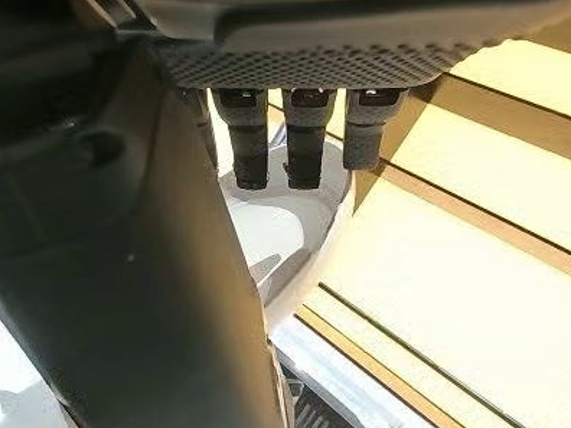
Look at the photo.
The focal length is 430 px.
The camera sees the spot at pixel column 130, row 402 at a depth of 0.062 m.
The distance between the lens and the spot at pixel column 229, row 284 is 0.069 m.
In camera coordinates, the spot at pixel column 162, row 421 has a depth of 0.067 m.
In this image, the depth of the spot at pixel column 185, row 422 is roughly 0.069 m.
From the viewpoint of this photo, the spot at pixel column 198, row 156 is 0.063 m away.
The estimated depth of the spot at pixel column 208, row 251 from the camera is 0.062 m.
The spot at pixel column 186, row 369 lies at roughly 0.064 m from the camera.
